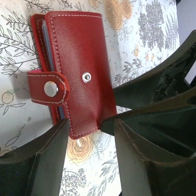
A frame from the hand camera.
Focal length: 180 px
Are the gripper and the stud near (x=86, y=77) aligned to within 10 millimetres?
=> No
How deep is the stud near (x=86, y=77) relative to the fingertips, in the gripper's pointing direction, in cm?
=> 3 centimetres
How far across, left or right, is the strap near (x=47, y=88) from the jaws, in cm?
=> 3 centimetres left
